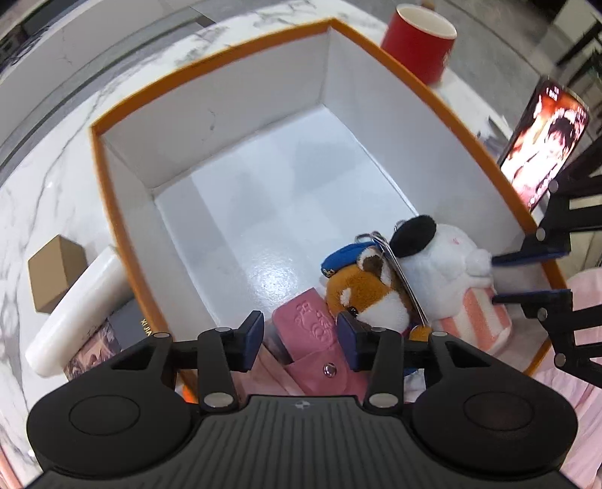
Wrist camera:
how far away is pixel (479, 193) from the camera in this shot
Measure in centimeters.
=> 16.2 cm.
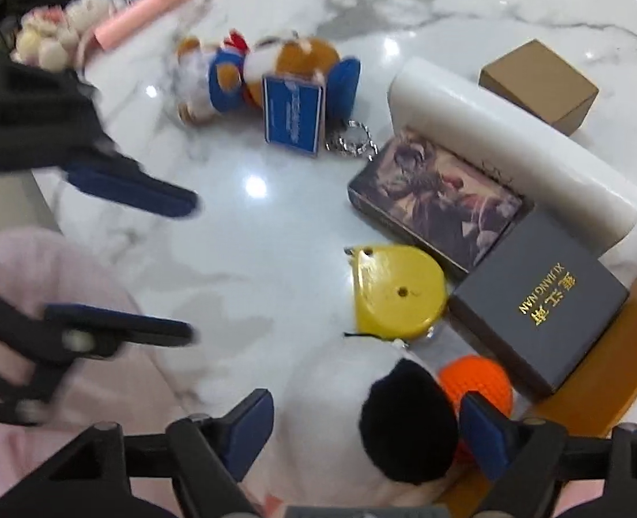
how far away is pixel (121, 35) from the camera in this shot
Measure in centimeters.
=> 40.1 cm.
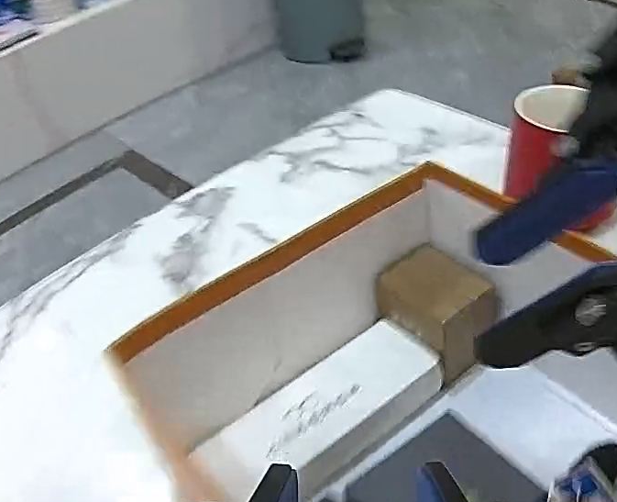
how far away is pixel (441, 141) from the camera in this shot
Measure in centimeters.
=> 61.4 cm.
